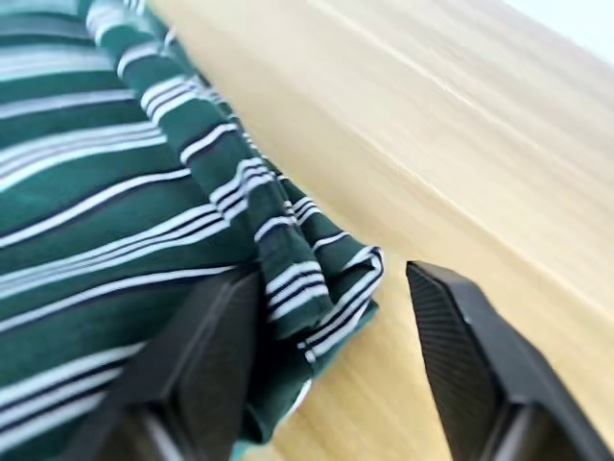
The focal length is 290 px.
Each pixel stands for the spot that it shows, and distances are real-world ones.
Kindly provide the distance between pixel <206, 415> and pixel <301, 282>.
roughly 4 centimetres

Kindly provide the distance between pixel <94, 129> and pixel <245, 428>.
roughly 12 centimetres

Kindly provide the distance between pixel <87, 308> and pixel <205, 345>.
roughly 5 centimetres

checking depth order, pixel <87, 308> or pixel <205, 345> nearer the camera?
That's pixel <205, 345>.

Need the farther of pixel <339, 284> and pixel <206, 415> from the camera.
Pixel <339, 284>, by depth.

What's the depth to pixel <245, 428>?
8 centimetres or so.

